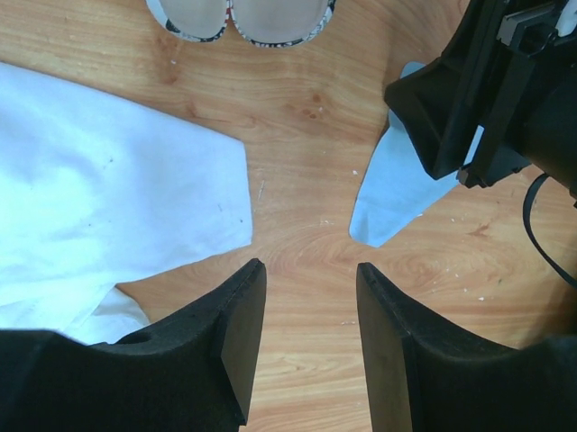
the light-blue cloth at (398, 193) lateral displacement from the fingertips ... 2.5 in right.
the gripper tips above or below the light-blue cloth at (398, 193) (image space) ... Below.
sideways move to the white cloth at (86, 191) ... 4.5 in left.
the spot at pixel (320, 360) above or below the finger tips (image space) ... Below.
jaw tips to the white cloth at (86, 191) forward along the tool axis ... 2.1 in.
